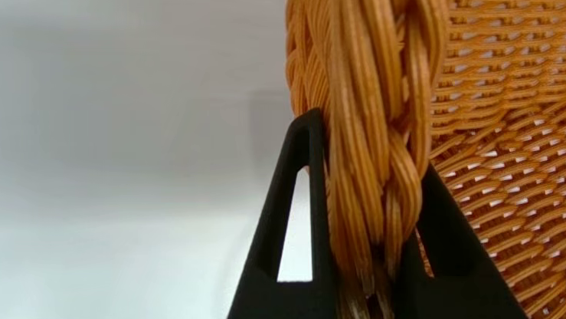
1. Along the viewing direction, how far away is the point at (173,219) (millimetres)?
It's about 245 millimetres away.
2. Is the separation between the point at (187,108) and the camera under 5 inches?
nope
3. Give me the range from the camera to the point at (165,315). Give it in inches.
10.9 inches from the camera.
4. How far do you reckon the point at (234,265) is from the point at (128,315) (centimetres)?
My estimate is 6.0 centimetres.
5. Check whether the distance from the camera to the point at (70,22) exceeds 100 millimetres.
yep
